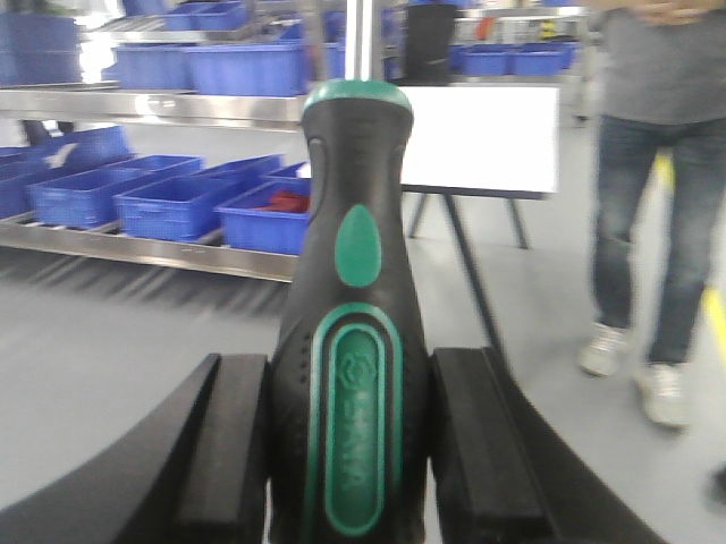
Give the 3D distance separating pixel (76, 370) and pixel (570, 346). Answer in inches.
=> 66.2 in
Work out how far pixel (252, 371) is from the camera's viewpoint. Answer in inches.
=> 4.0 in
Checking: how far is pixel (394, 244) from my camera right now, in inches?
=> 4.4 in
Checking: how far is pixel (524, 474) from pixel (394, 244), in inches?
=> 2.0 in
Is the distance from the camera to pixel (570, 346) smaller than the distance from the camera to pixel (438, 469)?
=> no
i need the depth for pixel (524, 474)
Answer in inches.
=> 3.0 in
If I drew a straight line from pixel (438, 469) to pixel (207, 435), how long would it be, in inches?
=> 1.6 in
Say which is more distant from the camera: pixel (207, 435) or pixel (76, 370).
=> pixel (76, 370)
